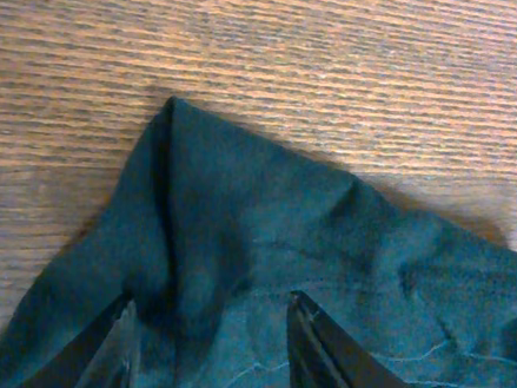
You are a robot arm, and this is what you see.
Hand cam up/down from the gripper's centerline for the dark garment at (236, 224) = up
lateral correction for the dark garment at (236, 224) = right 0.7 cm
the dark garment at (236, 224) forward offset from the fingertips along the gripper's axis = 1.8 cm
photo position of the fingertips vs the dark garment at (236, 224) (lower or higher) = lower
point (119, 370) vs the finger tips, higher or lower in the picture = lower
